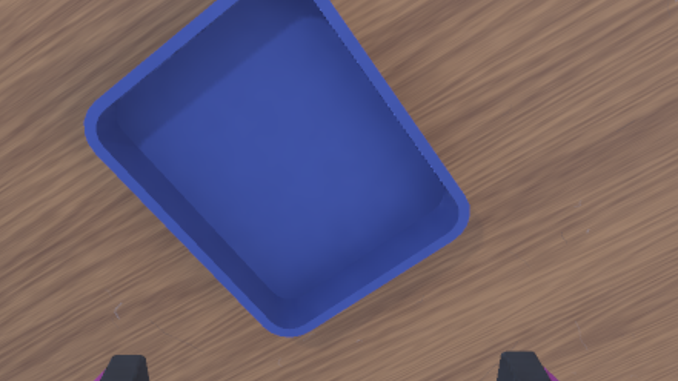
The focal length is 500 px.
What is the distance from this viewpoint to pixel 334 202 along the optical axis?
10.76 inches

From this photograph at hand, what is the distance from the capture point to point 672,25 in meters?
0.26

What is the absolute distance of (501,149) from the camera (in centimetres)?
27.3

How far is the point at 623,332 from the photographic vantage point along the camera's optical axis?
32.9 cm

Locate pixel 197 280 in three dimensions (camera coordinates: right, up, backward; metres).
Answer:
(-0.082, -0.052, -0.289)

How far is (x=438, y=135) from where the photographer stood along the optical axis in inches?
10.51

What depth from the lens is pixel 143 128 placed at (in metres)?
0.25

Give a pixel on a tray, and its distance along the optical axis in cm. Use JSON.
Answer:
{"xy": [279, 154], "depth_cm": 26.0}

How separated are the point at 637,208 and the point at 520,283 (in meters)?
0.08

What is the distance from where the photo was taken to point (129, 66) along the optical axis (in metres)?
0.24

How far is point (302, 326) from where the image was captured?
0.888 ft

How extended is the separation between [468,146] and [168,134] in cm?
15.7

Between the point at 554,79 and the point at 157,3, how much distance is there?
0.653 ft

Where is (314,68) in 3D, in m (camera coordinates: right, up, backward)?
(-0.012, 0.060, -0.244)
